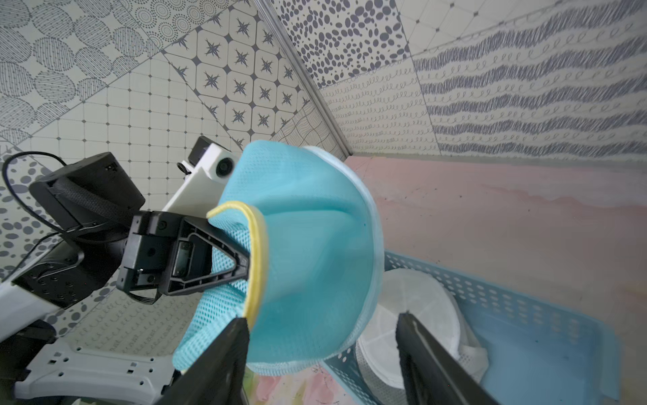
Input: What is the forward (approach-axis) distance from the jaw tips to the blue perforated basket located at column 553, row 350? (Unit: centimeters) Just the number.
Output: 11.8
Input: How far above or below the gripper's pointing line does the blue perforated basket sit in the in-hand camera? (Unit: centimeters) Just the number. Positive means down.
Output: +20.6
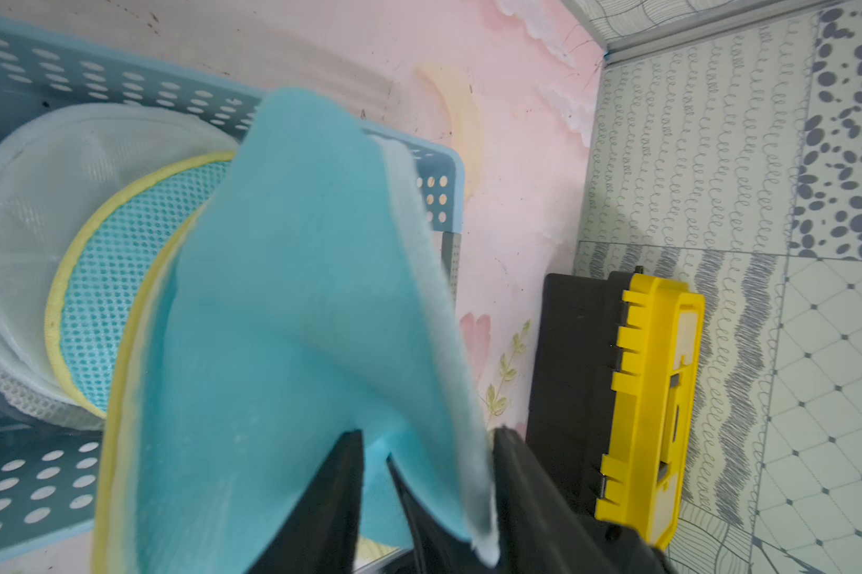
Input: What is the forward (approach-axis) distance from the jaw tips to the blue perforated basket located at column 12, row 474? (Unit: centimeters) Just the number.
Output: 5.2
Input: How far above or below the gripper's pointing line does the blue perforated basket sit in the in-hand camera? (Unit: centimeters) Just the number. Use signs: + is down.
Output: +9.2
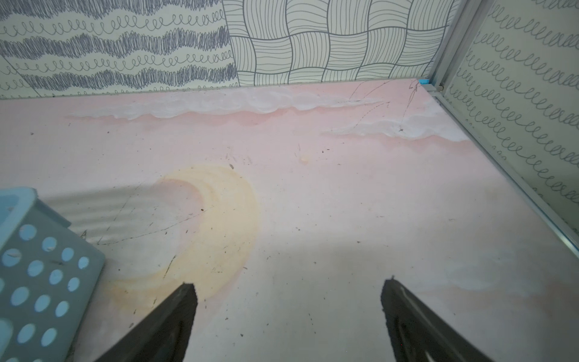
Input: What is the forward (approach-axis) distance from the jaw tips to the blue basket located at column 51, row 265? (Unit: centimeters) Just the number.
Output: 3.0
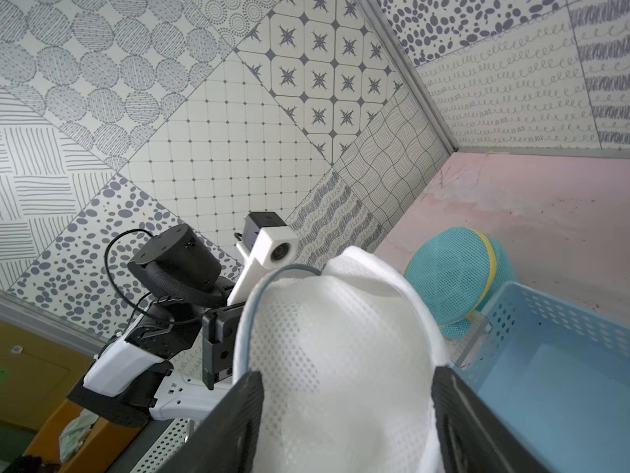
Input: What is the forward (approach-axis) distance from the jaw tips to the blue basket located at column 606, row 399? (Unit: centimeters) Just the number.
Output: 14.2
